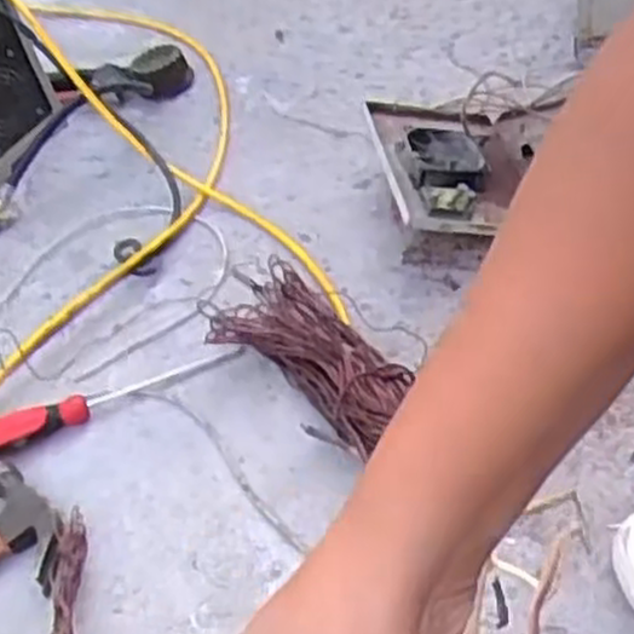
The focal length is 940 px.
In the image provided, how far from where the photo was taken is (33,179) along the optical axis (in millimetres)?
1133

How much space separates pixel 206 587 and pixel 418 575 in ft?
1.548

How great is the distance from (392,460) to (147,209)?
816 mm

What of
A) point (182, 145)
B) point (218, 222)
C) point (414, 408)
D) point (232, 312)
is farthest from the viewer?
point (182, 145)

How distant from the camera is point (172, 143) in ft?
3.692

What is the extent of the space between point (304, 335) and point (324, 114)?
0.419 metres

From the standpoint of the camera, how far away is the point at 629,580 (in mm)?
639

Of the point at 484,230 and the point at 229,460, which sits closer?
the point at 229,460

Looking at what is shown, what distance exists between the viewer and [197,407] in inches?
33.46

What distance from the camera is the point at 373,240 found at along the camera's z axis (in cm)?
97.3

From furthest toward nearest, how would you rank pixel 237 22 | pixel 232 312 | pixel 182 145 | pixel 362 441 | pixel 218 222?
pixel 237 22, pixel 182 145, pixel 218 222, pixel 232 312, pixel 362 441

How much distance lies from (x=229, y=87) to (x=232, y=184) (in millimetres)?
188

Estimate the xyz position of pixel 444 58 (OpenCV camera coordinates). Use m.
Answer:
(0.162, -0.325, 1.173)

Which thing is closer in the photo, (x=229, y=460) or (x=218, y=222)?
(x=229, y=460)

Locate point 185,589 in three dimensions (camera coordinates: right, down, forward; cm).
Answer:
(-9.6, 20.5, 72.2)

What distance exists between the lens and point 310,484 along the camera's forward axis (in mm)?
759

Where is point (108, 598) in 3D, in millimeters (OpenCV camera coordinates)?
(-154, 212, 730)

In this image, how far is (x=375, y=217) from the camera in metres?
1.003

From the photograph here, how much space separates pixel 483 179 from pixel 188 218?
0.320 metres

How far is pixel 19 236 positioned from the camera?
107.3 cm

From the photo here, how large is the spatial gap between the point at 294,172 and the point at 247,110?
146 millimetres

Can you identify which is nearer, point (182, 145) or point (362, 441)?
point (362, 441)

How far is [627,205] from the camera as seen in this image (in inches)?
11.13
